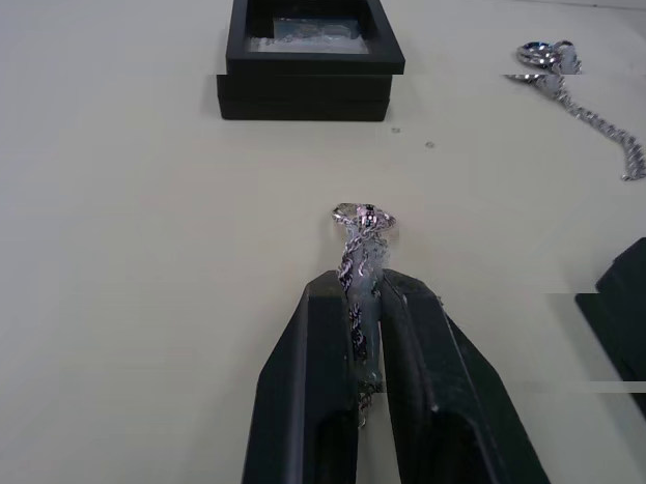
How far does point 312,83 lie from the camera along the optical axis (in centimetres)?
16.3

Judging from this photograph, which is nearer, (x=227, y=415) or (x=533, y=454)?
(x=533, y=454)

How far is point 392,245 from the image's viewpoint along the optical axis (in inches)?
5.13

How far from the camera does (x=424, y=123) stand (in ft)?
0.601

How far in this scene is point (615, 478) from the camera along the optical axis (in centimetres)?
9.1

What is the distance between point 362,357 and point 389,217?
0.183 feet

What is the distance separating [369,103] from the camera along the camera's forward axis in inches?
6.81

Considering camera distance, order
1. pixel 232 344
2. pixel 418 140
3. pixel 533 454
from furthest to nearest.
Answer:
pixel 418 140
pixel 232 344
pixel 533 454

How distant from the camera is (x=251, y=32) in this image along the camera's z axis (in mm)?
190

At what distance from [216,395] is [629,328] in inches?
4.26

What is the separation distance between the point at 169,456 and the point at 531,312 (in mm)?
102

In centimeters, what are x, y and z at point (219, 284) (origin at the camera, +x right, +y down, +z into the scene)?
(-3.0, 1.2, 11.9)

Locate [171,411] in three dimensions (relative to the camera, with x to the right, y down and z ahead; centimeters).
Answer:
(-3.6, 4.0, 9.6)

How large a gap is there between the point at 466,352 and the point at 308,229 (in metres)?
0.076

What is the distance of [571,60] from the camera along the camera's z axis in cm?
21.1

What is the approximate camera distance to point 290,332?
7.4 centimetres

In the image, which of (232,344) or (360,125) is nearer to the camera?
(232,344)

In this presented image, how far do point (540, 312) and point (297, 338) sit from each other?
8.3 cm

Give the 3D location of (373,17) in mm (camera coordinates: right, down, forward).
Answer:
(23, -101, 183)

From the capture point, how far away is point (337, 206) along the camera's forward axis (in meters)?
0.135

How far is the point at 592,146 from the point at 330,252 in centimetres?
12.8

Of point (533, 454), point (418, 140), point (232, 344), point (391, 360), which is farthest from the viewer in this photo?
point (418, 140)
